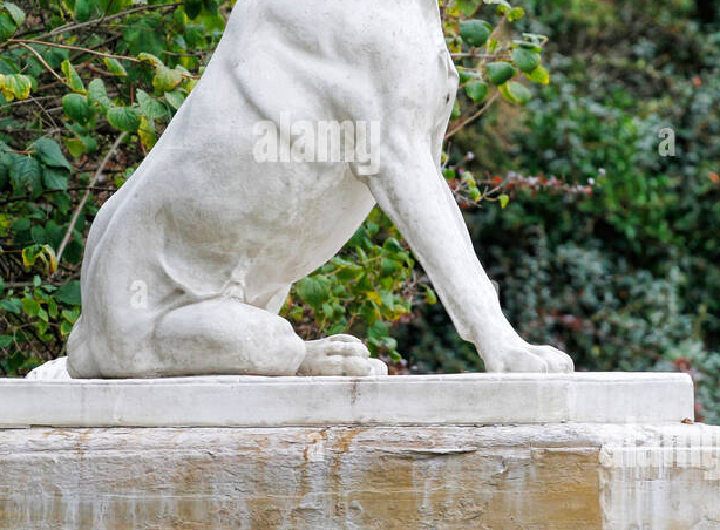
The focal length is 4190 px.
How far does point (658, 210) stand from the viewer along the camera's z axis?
28.8 metres

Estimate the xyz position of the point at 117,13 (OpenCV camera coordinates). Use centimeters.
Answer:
(-100, -104, 1729)

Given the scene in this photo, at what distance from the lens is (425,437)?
11277 mm

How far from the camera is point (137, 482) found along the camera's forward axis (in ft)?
37.9

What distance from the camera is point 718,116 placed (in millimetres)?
29202

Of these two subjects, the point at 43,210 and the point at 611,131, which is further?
the point at 611,131

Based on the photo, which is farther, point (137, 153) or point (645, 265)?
point (645, 265)

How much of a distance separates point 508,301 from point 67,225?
11177mm

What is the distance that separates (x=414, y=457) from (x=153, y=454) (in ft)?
2.61

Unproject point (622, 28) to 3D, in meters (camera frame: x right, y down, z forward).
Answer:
(1.92, -1.73, 30.72)

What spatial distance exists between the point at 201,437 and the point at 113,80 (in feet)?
22.9

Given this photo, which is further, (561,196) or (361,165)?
(561,196)

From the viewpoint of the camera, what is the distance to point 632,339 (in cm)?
2788

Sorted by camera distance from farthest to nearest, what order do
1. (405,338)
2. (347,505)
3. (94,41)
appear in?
(405,338) > (94,41) > (347,505)

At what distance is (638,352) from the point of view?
27.7 metres

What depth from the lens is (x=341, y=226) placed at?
492 inches

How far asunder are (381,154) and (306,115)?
0.80ft

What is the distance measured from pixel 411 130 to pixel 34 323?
599 centimetres

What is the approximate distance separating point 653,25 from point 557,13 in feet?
3.64

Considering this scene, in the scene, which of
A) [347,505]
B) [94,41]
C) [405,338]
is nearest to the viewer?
[347,505]

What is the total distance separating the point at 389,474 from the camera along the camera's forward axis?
442 inches

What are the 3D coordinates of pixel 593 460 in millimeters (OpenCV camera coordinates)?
(614, 513, 11009)

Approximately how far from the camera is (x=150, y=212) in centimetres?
1227
